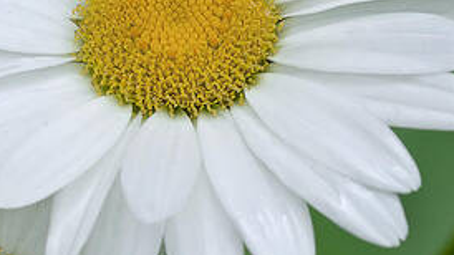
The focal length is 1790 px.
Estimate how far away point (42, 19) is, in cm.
15.9
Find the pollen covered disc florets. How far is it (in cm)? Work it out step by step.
Location: (176, 30)
Edge pixels: (77, 37), (277, 22)
Span in pixels = sqrt((277 - 77)**2 + (37 - 22)**2) = 201 px
Actual span ~ 1.8 cm
Depth = focal length * actual span / span in pixels = 1790 * 1.8 / 201 = 16.0 cm
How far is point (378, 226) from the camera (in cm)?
13.3
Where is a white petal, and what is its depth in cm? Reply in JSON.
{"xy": [388, 43], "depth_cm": 14.3}
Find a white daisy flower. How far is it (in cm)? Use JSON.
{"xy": [178, 30], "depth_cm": 15.7}
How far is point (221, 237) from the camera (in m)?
0.137
